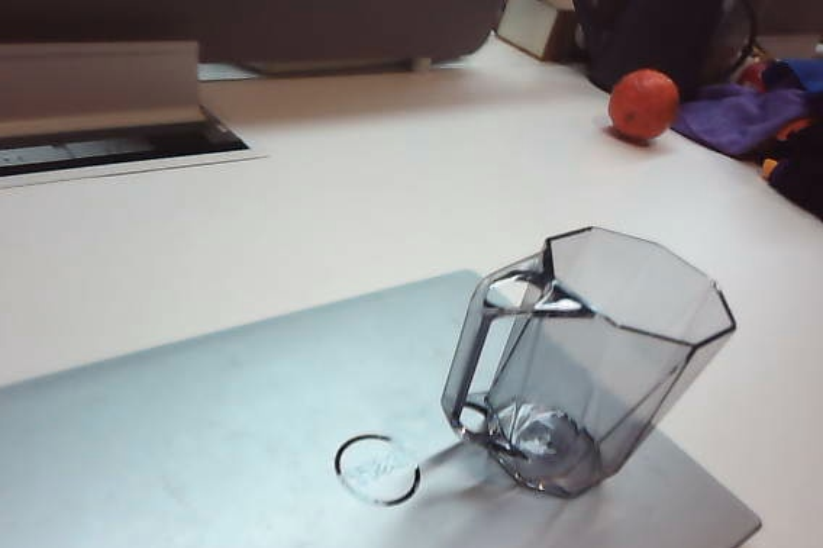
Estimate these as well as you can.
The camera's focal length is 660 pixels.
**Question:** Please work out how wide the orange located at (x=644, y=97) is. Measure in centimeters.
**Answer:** 7.4cm or so.

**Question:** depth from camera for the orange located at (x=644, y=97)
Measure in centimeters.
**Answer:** Maybe 74.1cm.

